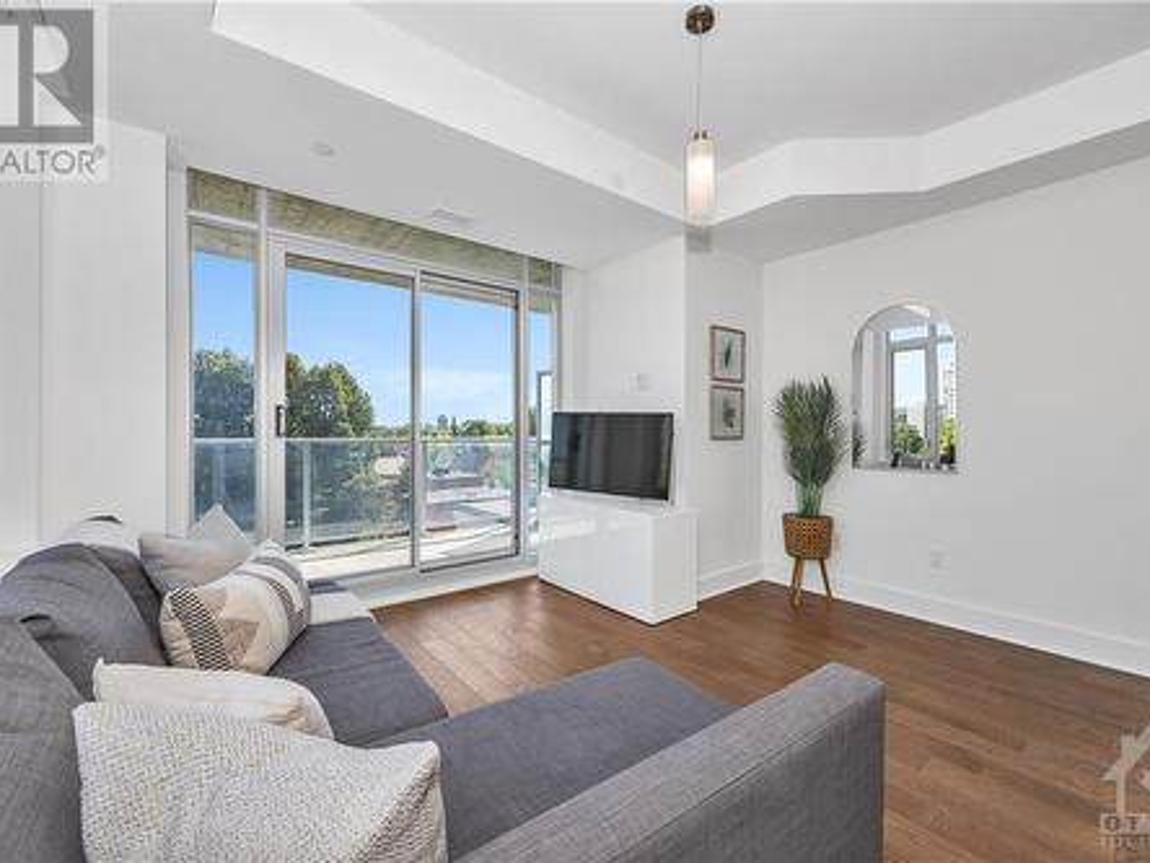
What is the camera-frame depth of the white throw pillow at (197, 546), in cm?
162.0
